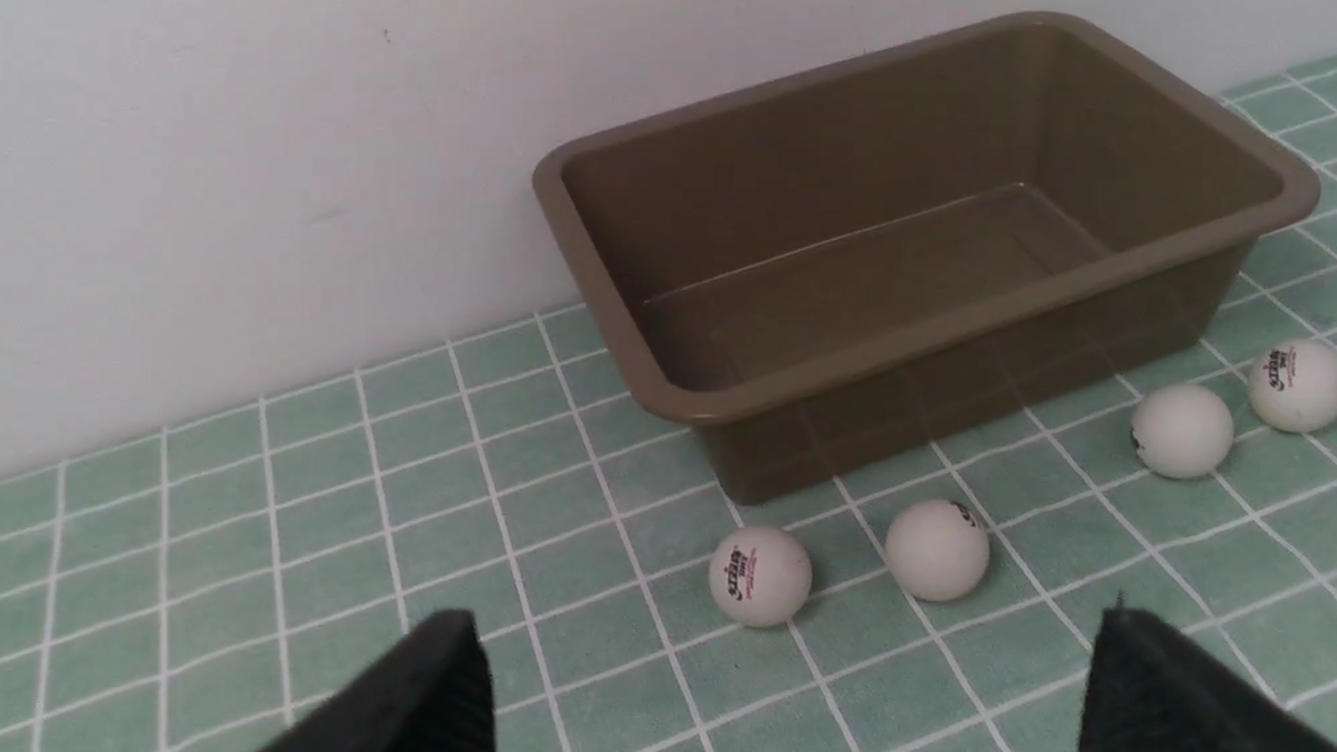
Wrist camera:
The real-world width of the white table tennis ball at (1183, 421) is close to 3.9 cm.
Judging by eye, the white table tennis ball at (1183, 421) is 48.7 cm from the camera.
